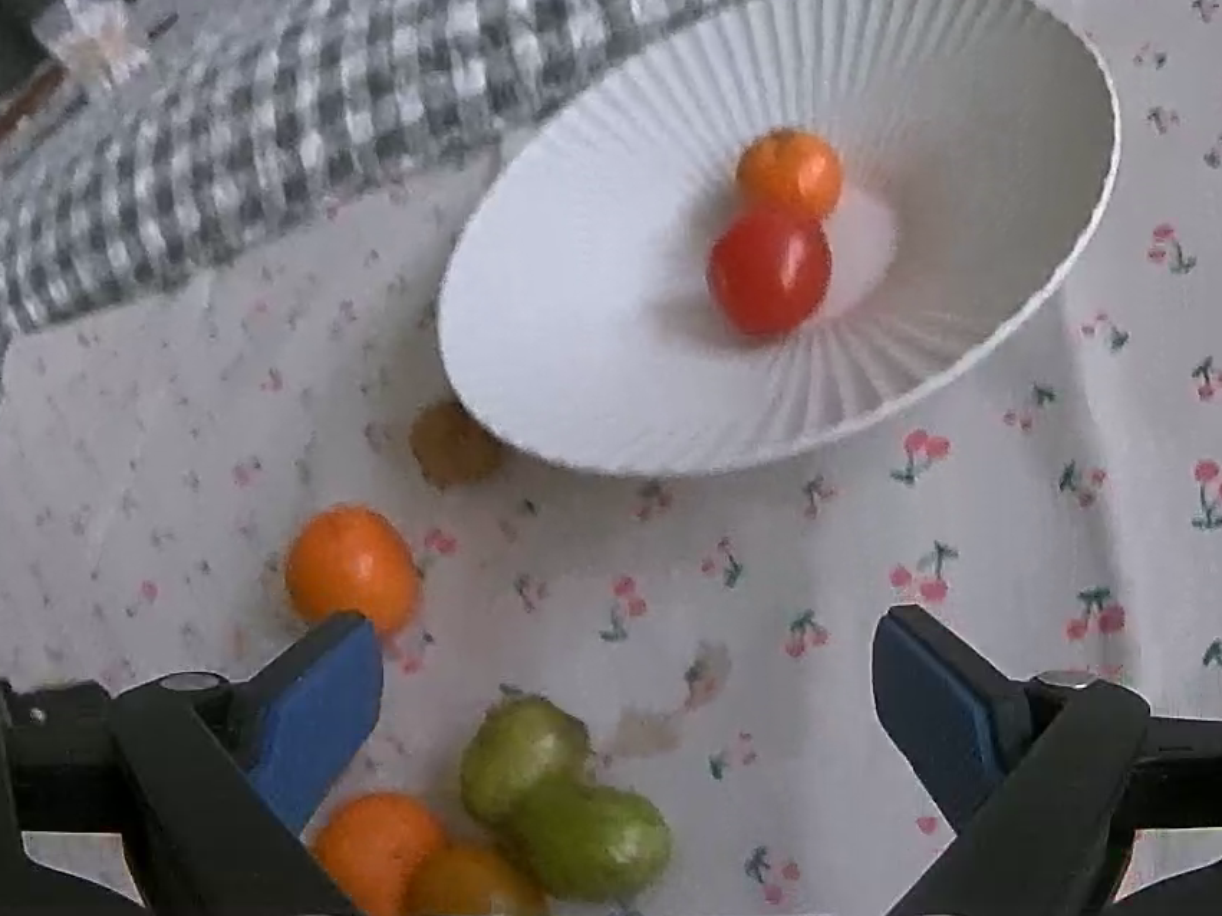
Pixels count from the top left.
### Does dragging the white ribbed plate near (967,114) rightward take it away from the middle of the image?
a) yes
b) no
a

### Which border of the frame, left or right, lies nearest the orange fruit near (352,560)?
a) right
b) left
b

### If the arm carries something sideways from the red tomato near (767,269) to the orange fruit near (352,560), which direction does it move across the picture, right or left?
a) right
b) left
b

